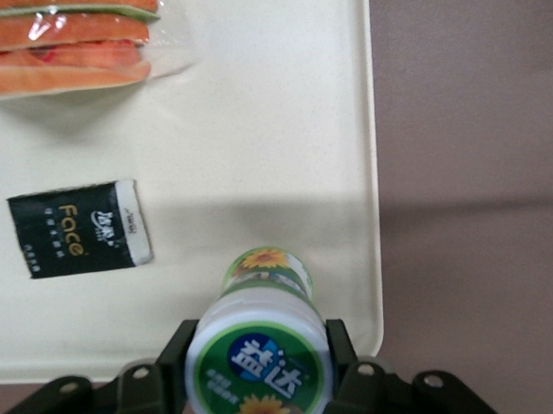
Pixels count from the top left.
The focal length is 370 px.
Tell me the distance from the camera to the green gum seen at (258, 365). ~4.9 inches
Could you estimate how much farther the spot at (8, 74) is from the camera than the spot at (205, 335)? ~1.2 inches
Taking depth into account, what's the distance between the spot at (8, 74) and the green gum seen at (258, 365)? ~6.1 inches
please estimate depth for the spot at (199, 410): ~5.1 inches
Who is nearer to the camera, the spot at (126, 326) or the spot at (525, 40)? the spot at (525, 40)
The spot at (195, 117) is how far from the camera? ~9.0 inches
